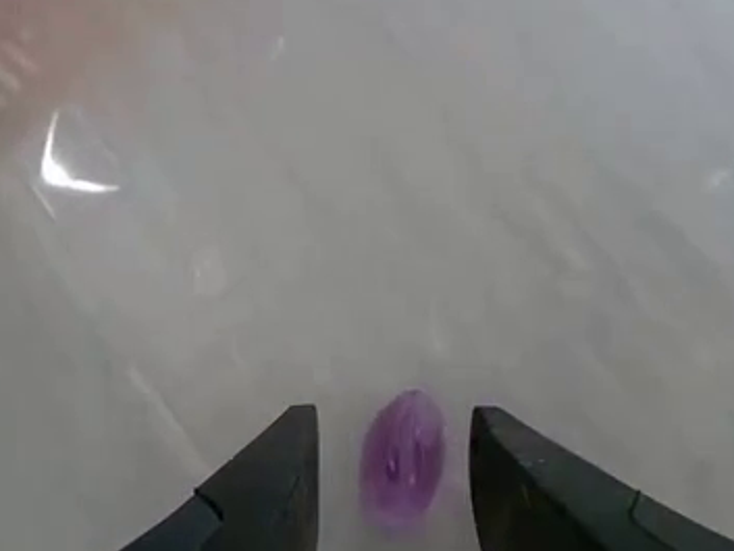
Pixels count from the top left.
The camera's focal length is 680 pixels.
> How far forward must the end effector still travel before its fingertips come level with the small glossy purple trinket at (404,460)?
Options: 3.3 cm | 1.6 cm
1.6 cm
